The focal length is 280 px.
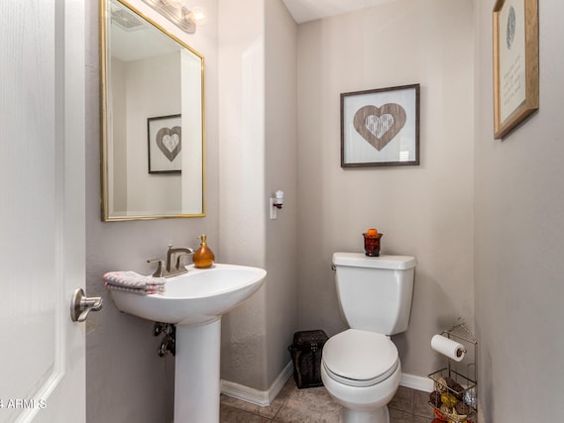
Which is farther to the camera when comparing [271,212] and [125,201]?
[271,212]

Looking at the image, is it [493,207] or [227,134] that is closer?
[493,207]

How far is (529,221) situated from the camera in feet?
2.50

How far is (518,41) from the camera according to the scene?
0.84m

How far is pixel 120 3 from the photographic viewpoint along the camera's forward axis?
1.12 m

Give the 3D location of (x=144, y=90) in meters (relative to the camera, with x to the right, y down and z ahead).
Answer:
(-0.60, -0.53, 1.24)

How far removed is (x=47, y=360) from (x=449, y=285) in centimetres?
187

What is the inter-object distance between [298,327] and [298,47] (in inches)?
82.5

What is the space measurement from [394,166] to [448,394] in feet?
4.22

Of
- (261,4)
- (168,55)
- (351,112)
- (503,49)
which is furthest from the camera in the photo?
(351,112)

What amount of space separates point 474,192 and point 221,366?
1.86 metres

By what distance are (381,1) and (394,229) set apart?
4.91ft

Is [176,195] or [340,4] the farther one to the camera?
[340,4]

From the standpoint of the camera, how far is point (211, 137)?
1.66 m

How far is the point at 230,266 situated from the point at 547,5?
143 cm

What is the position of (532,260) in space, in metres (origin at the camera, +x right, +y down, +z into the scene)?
(0.70, 0.14, 0.74)

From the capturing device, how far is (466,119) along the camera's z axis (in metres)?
1.63

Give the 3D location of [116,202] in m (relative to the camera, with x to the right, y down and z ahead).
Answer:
(-0.65, -0.03, 1.12)

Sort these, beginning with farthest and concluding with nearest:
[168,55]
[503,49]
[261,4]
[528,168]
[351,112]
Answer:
1. [351,112]
2. [261,4]
3. [168,55]
4. [503,49]
5. [528,168]

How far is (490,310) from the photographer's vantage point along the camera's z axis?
118 cm

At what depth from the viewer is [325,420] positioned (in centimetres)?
147

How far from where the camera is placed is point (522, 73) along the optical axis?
80 cm

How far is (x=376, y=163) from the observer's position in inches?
71.9
